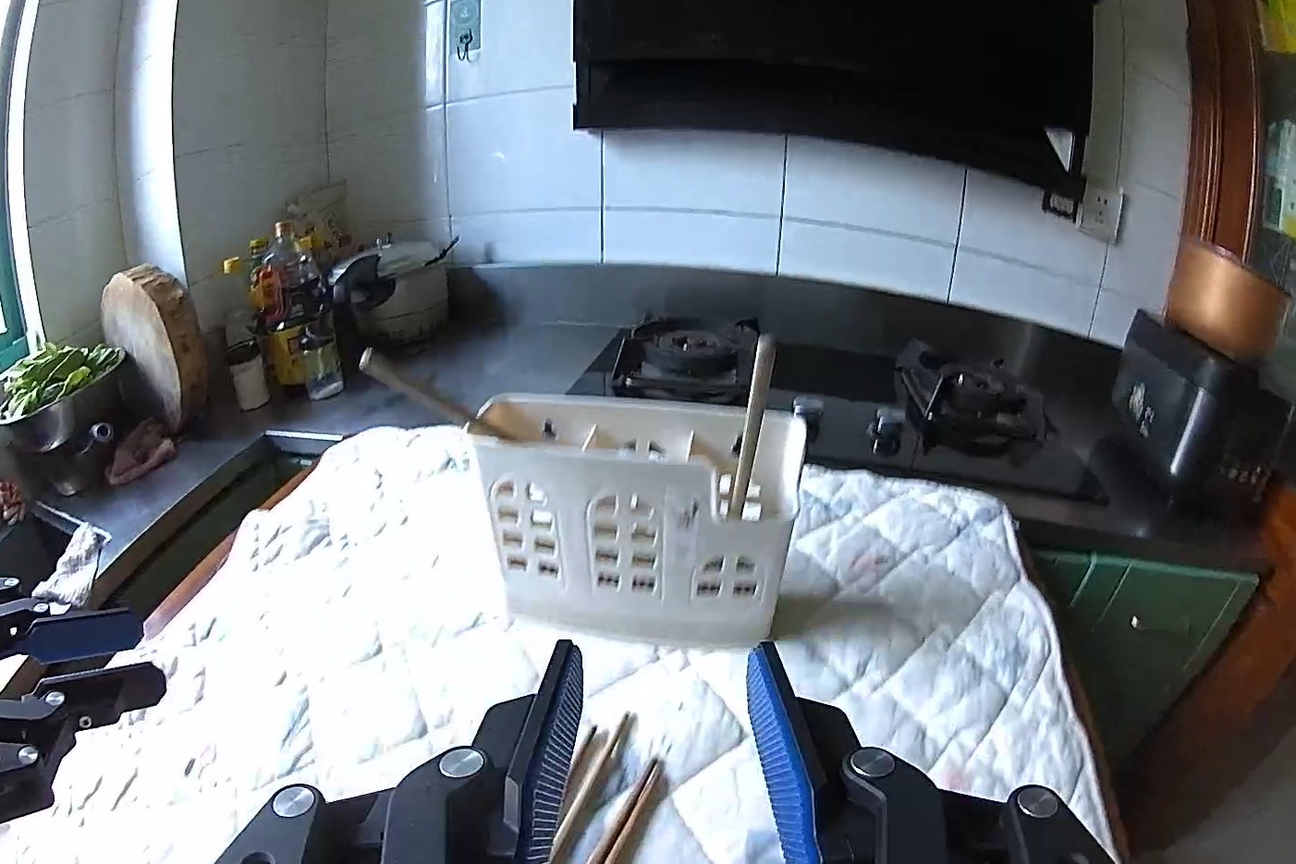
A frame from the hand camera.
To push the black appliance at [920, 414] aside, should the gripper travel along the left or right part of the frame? Right.
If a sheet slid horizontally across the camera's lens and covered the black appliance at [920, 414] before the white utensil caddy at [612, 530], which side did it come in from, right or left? Right.
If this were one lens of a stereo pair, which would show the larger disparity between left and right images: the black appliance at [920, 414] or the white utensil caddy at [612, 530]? The white utensil caddy.
